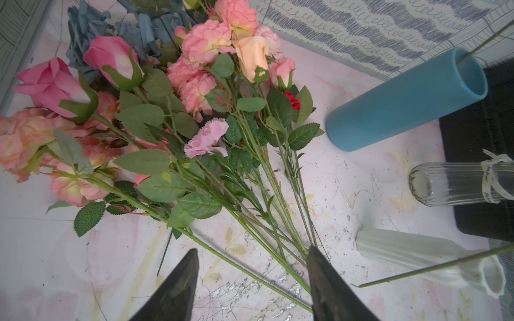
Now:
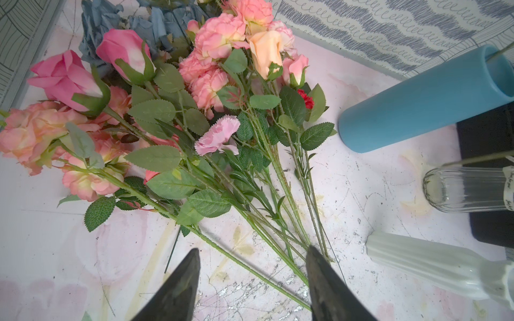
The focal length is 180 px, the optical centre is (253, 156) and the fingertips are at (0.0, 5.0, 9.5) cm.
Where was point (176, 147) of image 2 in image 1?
[165, 151]
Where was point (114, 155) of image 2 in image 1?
[103, 160]
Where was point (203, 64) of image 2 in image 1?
[191, 69]
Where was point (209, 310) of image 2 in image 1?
[202, 312]
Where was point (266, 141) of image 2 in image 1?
[256, 142]
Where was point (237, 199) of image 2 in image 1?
[228, 200]
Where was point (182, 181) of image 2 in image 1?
[172, 183]
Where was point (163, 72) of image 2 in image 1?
[151, 77]
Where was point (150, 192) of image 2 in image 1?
[141, 196]
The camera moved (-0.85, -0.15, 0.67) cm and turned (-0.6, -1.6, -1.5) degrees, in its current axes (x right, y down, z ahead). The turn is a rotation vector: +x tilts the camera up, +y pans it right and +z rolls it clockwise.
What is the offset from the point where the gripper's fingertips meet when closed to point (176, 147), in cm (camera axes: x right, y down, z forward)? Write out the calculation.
Match in image 1: (165, 151)
Lens distortion: small
With the camera's turn undone = (165, 151) rotated by (0.6, 1.6, 1.5) degrees = (171, 147)
Shift in x = 171 − 176 = -5 px, too small to triangulate
Estimated depth ≈ 22.5 cm
Right of the camera = (x − centre x) × depth / focal length = (176 − 253) × 22.5 / 180 = -9.6 cm
Down from the camera = (y − centre y) × depth / focal length = (147 − 156) × 22.5 / 180 = -1.1 cm
Offset = (right, down, depth) − fingertips = (-9.6, -1.1, 22.5) − (0.0, 5.0, 9.5) = (-9.6, -6.1, 13.0) cm
If I closed now, would that point be between the fingertips? no
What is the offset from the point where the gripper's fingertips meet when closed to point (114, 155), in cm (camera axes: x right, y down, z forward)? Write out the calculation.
Match in image 1: (103, 160)
Lens distortion: small
With the camera's turn undone = (103, 160) rotated by (0.6, 1.6, 1.5) degrees = (111, 154)
Shift in x = 111 − 114 = -3 px, too small to triangulate
Estimated depth ≈ 22.0 cm
Right of the camera = (x − centre x) × depth / focal length = (114 − 253) × 22.0 / 180 = -17.0 cm
Down from the camera = (y − centre y) × depth / focal length = (155 − 156) × 22.0 / 180 = -0.1 cm
Offset = (right, down, depth) − fingertips = (-17.0, -0.1, 22.0) − (0.0, 5.0, 9.5) = (-17.0, -5.1, 12.5) cm
If I closed now, would that point be between the fingertips? no
